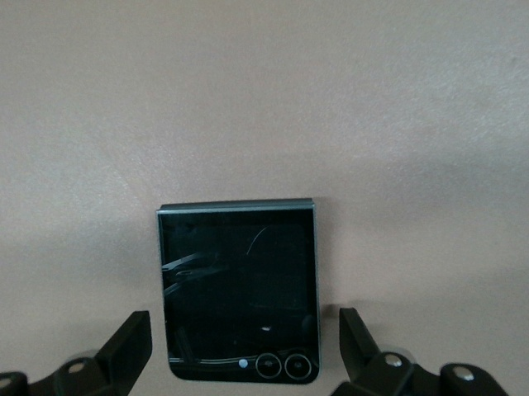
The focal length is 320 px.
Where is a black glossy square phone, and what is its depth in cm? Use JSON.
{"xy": [240, 259], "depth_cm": 14.0}
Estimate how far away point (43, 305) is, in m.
0.167
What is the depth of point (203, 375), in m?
0.146
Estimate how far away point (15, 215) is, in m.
0.166
